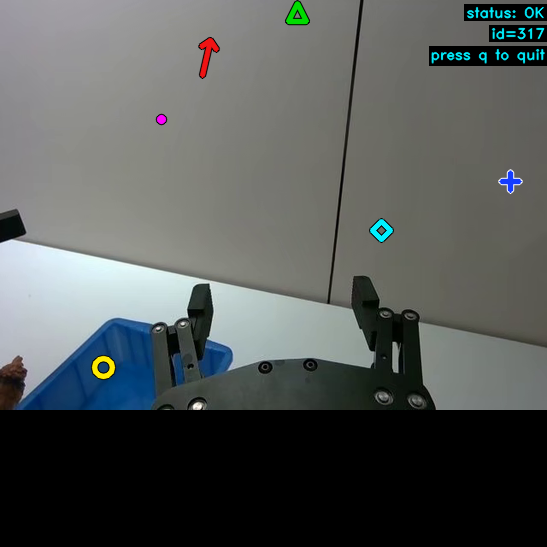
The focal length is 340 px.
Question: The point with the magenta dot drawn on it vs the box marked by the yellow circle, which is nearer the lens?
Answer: box marked by the yellow circle

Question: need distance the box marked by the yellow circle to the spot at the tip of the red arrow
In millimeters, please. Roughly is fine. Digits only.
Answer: 469

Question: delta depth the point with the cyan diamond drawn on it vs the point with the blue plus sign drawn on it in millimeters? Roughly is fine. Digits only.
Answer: 82

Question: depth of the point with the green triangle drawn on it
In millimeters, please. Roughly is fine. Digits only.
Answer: 438

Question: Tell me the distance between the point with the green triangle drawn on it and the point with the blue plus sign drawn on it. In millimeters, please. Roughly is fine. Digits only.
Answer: 358

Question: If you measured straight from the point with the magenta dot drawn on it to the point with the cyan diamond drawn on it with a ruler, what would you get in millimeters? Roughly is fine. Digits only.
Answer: 396

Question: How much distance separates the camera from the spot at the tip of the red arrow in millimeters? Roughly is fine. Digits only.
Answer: 482

